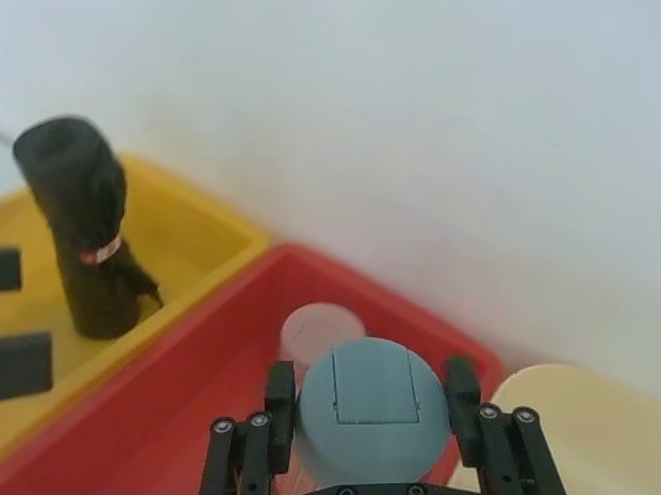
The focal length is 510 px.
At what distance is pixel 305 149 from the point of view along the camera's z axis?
349 mm

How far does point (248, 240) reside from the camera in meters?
0.379

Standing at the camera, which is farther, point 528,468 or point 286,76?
point 286,76

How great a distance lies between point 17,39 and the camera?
455mm

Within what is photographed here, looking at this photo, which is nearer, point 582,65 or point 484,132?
point 582,65

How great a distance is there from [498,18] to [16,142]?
25.3cm

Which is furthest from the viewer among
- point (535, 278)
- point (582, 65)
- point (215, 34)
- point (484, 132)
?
point (215, 34)

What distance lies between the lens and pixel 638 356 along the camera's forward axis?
0.296 m

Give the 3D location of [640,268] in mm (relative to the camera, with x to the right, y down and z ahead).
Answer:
(167, 12, 268)

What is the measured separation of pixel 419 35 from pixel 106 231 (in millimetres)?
209

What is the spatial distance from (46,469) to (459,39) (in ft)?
0.972

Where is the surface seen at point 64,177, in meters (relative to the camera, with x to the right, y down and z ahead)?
(-0.139, -0.036, 0.273)

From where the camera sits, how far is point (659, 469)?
0.309m

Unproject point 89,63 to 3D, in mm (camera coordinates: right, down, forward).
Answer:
(-193, -148, 421)

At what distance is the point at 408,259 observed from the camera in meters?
0.351

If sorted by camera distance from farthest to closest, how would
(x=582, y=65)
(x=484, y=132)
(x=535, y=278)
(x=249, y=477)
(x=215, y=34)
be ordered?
(x=215, y=34)
(x=535, y=278)
(x=484, y=132)
(x=582, y=65)
(x=249, y=477)

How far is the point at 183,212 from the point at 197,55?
119 millimetres

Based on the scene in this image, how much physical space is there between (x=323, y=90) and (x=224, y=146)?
10.6 cm

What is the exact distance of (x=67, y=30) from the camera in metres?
0.414

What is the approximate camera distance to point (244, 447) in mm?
139

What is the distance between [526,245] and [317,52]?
16.7 centimetres

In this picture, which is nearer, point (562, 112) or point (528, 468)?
point (528, 468)

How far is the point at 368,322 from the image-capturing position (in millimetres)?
356
